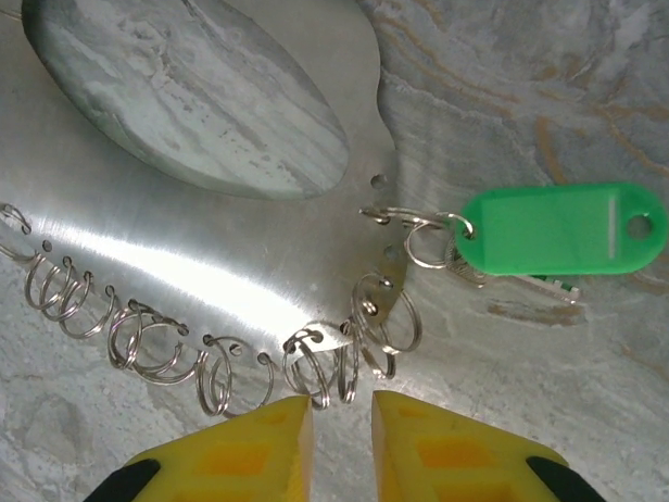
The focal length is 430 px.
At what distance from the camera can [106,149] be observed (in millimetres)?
139

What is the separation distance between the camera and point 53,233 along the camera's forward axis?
0.147 meters

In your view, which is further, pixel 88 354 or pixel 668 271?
pixel 88 354

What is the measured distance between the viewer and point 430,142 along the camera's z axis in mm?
113

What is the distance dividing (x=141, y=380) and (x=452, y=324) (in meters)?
0.111

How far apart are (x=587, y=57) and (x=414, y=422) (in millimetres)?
93

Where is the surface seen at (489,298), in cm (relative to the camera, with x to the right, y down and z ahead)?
(4.2, 1.3, 11.5)

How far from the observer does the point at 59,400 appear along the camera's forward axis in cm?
16.5

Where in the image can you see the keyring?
[152,372]

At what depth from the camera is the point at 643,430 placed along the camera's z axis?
0.357 feet

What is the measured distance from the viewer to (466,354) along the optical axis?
11.9cm

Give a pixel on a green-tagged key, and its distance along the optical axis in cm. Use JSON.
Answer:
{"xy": [554, 231], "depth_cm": 10.2}

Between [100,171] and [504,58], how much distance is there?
0.416ft

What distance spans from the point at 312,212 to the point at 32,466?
16.4 centimetres

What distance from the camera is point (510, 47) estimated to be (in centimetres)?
10.4

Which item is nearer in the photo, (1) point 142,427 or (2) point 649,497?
(2) point 649,497

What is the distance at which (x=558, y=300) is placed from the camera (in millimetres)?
110

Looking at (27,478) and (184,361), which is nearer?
(184,361)

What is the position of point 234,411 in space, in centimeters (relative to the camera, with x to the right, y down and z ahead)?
(-3.4, 5.4, 14.3)
